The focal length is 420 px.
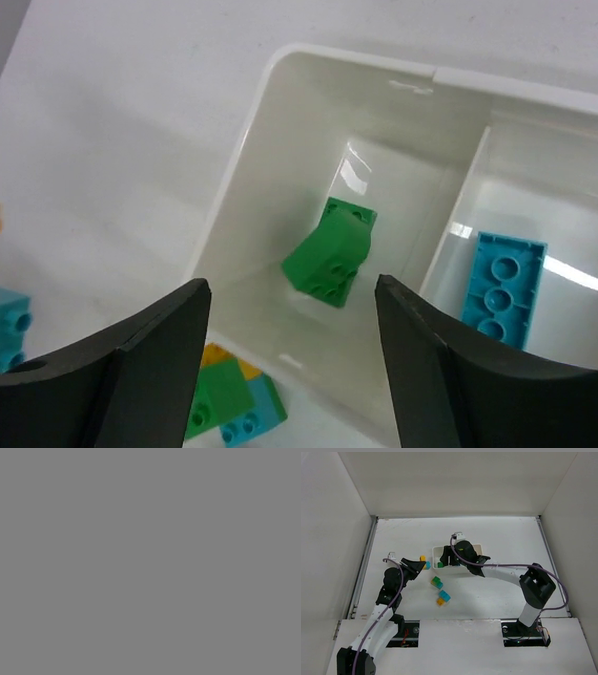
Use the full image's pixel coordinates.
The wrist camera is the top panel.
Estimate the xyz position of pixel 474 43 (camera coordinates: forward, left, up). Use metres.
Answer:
(0.249, -0.106, 0.109)

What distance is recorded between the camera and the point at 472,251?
0.23 m

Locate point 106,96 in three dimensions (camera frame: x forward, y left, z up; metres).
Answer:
(0.376, 0.173, 0.114)

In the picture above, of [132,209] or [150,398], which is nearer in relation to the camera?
[150,398]

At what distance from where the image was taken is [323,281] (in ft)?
0.81

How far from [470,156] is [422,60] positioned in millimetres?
80

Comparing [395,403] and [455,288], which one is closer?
[395,403]

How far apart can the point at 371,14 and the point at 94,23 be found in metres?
0.28

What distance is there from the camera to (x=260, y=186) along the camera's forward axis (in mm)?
216

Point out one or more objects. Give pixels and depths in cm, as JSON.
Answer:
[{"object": "white rectangular plastic tray", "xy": [315, 66], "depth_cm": 19.6}]

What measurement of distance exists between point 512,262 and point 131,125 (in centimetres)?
31.1

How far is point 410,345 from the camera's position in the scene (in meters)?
0.10

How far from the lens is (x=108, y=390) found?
0.249 ft

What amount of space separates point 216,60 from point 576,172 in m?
0.26

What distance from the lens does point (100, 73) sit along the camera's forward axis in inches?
15.10

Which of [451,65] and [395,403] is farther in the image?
[451,65]

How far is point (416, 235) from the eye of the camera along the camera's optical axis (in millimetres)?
245

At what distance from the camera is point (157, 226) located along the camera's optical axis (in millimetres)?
331
